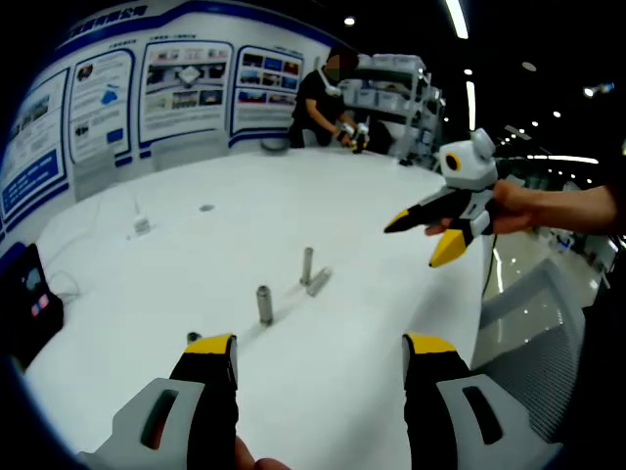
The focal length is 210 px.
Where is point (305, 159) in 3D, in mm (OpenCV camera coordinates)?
(-55, -423, 1027)

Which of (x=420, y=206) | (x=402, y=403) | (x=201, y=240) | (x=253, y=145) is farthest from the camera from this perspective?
(x=253, y=145)

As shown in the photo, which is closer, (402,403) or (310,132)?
(402,403)

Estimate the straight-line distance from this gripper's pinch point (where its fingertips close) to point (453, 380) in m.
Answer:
0.080

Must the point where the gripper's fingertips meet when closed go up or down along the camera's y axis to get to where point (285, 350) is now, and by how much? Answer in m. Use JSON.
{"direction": "down", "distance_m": 0.061}

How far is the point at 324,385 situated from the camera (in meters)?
0.172

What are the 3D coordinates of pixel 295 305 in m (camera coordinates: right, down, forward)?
(-0.026, 0.085, 0.257)

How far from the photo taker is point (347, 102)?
233.0 cm

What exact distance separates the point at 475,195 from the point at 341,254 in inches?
9.46

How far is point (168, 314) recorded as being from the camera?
0.206 m

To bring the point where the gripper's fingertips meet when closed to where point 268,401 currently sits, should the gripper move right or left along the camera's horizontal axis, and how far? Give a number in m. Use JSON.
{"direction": "left", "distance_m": 0.049}

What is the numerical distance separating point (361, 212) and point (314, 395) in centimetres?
43.9

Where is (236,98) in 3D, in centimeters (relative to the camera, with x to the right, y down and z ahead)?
(-85.7, -151.9, 172.7)

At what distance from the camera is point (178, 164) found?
2.635ft

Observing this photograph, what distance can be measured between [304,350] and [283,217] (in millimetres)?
304

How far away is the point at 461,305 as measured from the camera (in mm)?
274

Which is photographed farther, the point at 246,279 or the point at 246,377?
the point at 246,279

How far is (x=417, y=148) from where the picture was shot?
8.208ft

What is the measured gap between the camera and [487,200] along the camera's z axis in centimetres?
17.9

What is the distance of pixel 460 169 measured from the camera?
0.208 meters

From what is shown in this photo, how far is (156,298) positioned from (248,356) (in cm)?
16.2

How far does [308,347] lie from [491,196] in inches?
11.04

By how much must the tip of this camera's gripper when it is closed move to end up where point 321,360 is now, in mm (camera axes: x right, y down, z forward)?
(2, 71, 81)

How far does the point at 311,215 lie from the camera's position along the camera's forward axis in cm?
47.4

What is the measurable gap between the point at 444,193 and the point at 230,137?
2.303 metres

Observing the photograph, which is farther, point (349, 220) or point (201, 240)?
point (349, 220)

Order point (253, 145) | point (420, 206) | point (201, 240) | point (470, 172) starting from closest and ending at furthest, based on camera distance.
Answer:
point (470, 172) → point (420, 206) → point (201, 240) → point (253, 145)
